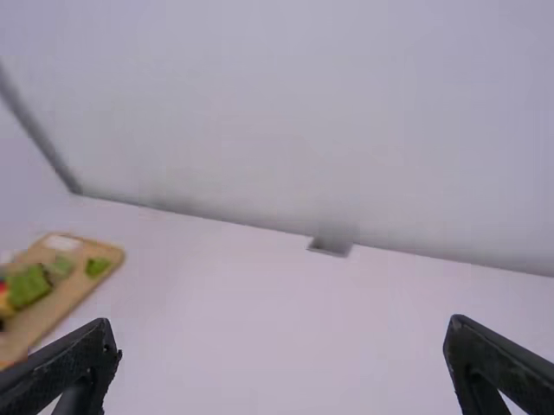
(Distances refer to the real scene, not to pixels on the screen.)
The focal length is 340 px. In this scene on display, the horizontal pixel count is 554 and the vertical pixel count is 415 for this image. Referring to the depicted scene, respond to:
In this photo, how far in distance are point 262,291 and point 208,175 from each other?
247 mm

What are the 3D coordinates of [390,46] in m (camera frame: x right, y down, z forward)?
(0.118, -0.173, 0.352)

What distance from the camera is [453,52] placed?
330 millimetres

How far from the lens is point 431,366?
1.169 ft

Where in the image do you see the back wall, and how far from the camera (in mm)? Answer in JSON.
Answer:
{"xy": [259, 112], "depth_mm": 480}

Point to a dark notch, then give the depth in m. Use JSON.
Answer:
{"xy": [331, 245], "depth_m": 0.531}

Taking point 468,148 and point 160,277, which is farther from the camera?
point 160,277

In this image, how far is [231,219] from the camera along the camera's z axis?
0.67 m

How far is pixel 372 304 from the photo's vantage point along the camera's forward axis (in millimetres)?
431

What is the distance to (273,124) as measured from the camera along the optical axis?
0.48 meters

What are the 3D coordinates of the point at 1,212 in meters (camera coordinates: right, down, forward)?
(-0.658, 0.002, 0.798)

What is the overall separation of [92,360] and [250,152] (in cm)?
47.0

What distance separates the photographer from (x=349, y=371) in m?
0.37

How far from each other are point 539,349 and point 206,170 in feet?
1.72

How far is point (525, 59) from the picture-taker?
1.012 ft

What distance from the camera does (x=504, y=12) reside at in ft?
0.97

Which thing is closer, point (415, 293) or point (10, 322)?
point (415, 293)

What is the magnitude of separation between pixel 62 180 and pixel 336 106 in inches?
31.91

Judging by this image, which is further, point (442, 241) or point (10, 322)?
point (10, 322)
